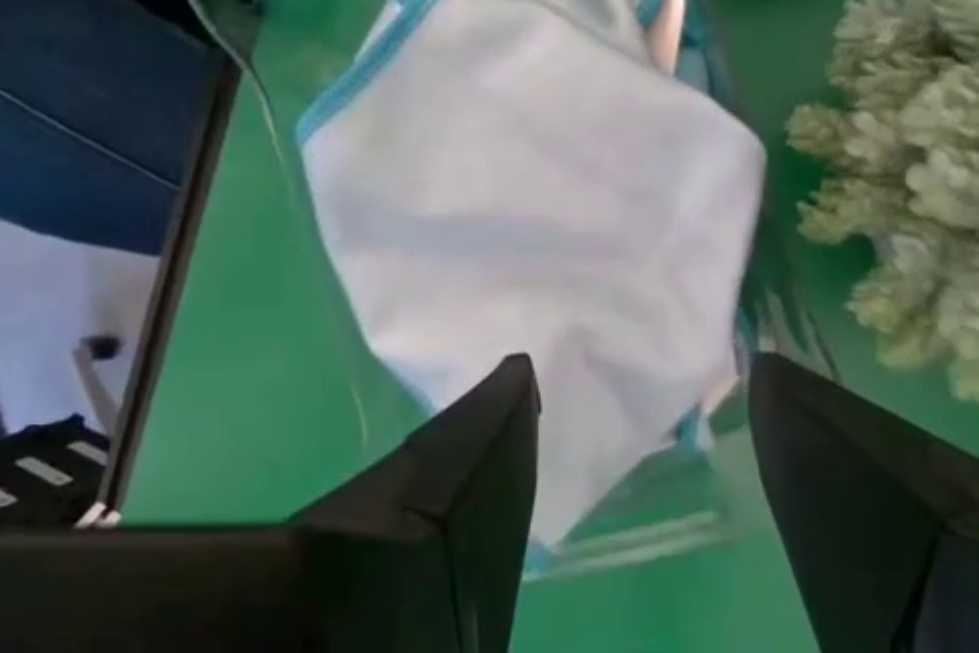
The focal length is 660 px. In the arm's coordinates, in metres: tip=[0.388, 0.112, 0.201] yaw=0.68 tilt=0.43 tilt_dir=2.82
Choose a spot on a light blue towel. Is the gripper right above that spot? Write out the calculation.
Light blue towel: at (537, 205)
Going straight down, the gripper lands at: (689, 347)
Error right in the picture: about -0.044 m
Error up in the picture: about 0.044 m
Picture right, in the arm's axes = (cos(yaw), sin(yaw)) = (cos(0.68), sin(0.68)) = (0.778, 0.629)
Picture up, in the arm's axes = (-sin(yaw), cos(yaw)) = (-0.629, 0.778)
Move = error right * picture right + error up * picture up = -0.044 * (0.778, 0.629) + 0.044 * (-0.629, 0.778) = (-0.062, 0.007) m
Goal = tip + move = (0.388, 0.112) + (-0.062, 0.007) = (0.326, 0.119) m
Distance to move = sqrt((-0.062)^2 + 0.007^2) = 0.062 m
Lined up (within 0.02 m)? 0.062 >= 0.02, so no
